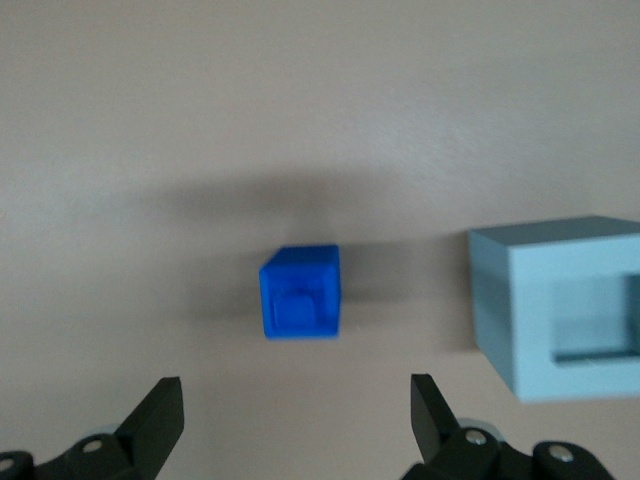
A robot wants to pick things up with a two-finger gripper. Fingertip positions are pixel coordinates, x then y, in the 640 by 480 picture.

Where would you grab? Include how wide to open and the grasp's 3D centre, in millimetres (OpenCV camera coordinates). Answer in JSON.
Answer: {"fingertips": [[256, 290], [355, 286]], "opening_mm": 67, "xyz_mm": [-13, 32, 258]}

